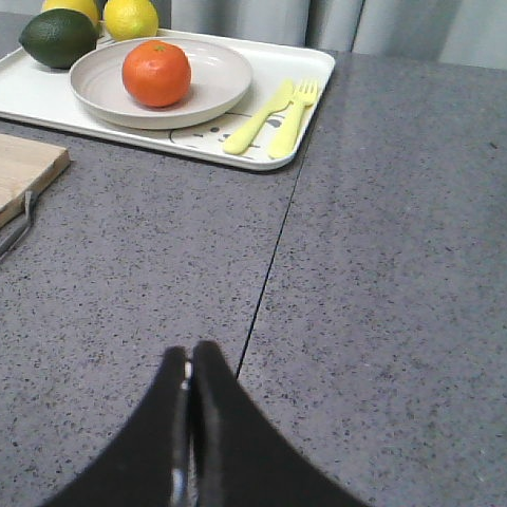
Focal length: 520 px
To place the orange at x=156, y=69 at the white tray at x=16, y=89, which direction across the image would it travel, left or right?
left
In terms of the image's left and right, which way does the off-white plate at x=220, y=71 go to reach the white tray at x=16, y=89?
left
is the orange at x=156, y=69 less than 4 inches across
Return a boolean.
True
